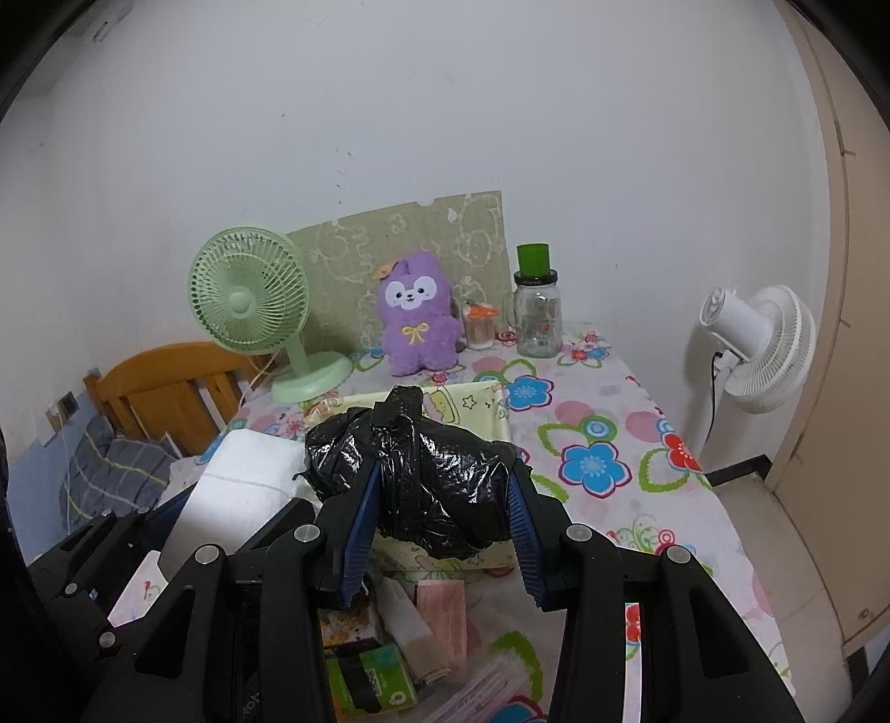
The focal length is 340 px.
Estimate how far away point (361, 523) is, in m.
0.086
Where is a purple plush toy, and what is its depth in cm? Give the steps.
Location: (421, 332)
Edge pixels: (380, 318), (449, 308)
Size in pixels = sqrt((449 - 380)**2 + (318 - 308)**2) = 70 px
True size ~ 12.2 cm
Distance = focal length * true size / size in pixels = 340 * 12.2 / 70 = 59.3 cm
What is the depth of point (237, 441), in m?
0.146
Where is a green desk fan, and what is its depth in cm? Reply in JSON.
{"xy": [248, 285], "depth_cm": 43.2}
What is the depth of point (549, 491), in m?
0.325
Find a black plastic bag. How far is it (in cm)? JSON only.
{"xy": [443, 490], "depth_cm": 10.8}
